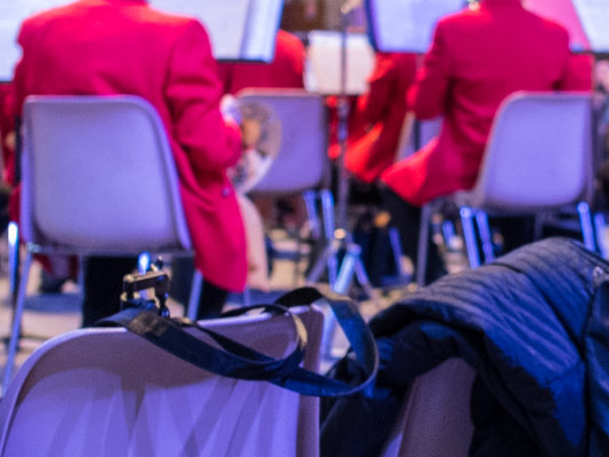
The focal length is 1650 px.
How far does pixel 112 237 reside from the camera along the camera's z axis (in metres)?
3.87

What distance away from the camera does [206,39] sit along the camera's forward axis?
158 inches

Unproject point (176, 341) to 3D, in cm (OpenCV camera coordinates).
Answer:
(-11, 10, 152)

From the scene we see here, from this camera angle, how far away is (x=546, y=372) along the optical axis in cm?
173

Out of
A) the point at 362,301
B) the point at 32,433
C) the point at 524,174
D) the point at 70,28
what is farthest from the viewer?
the point at 362,301

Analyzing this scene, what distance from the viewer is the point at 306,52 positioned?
741cm

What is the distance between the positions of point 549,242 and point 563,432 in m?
0.25

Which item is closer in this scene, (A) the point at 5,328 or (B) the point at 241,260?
(B) the point at 241,260

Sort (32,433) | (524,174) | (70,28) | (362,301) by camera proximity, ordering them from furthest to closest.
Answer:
(362,301), (524,174), (70,28), (32,433)

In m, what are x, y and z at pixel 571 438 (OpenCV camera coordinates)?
(0.28, 0.22, 1.75)

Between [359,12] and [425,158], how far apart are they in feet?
14.7

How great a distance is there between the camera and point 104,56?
394cm

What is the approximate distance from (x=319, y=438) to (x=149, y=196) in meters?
2.05

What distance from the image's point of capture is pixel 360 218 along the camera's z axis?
6.21 metres

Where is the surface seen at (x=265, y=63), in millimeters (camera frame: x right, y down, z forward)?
(-127, -551, 5586)

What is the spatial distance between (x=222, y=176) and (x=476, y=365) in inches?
91.4

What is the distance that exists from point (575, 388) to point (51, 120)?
2.21 metres

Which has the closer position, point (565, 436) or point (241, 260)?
point (565, 436)

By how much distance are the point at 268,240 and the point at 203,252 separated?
3.18m

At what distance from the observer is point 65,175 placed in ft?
12.6

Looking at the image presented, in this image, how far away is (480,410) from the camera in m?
1.82

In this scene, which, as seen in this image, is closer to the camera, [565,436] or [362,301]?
[565,436]

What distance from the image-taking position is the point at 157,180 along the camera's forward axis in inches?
150
